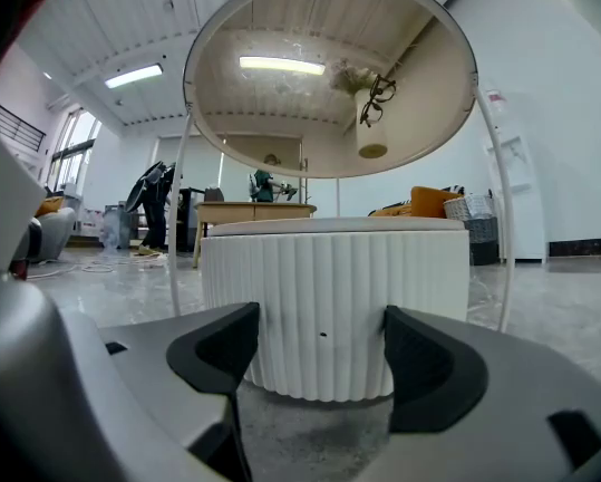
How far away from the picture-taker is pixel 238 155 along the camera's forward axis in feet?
1.450

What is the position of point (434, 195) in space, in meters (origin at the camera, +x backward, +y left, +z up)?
(-0.960, -0.959, 0.312)

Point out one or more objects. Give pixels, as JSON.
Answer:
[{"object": "drum", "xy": [339, 300]}]

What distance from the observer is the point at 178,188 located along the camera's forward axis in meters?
0.250

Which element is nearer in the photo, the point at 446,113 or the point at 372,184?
the point at 446,113

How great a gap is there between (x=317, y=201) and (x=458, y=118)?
3.326 meters

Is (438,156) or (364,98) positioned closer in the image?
(364,98)

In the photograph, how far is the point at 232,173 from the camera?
345.2 cm

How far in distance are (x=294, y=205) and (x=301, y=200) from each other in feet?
7.908

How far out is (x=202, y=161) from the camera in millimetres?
3361

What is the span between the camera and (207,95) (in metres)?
0.218

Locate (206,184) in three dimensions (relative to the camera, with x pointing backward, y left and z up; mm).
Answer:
(-3416, 2106, 1204)

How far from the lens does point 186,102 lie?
0.216 meters

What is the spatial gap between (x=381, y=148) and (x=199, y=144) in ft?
14.387

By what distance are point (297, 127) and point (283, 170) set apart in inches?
8.86

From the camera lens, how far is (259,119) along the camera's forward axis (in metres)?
0.310

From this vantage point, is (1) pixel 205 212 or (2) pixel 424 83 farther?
(1) pixel 205 212

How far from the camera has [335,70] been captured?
18.9cm
